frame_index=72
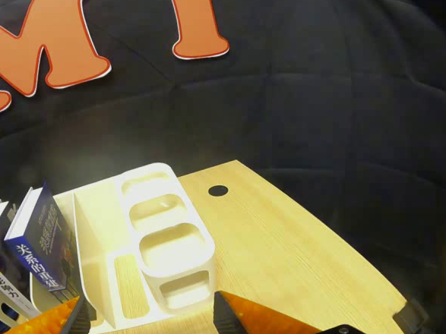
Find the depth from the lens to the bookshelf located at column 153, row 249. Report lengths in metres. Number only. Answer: 0.322
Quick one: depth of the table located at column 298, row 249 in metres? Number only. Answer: 0.463
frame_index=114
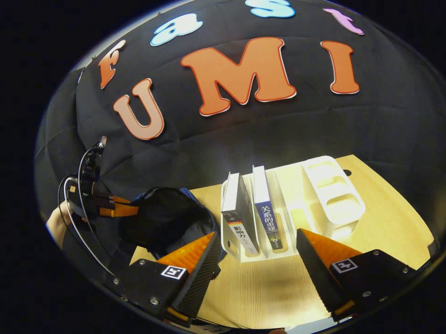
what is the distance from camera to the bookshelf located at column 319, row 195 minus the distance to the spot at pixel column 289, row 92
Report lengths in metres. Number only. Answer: -0.152
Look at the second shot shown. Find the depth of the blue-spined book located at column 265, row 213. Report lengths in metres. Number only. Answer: 0.280
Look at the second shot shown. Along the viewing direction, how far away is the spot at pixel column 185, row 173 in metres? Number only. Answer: 0.786
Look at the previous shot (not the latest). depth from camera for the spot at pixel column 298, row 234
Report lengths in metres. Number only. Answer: 0.505
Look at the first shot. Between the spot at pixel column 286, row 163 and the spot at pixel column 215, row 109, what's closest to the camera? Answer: spot at pixel column 215, row 109
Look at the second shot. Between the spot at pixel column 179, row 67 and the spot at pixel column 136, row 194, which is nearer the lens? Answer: spot at pixel column 179, row 67
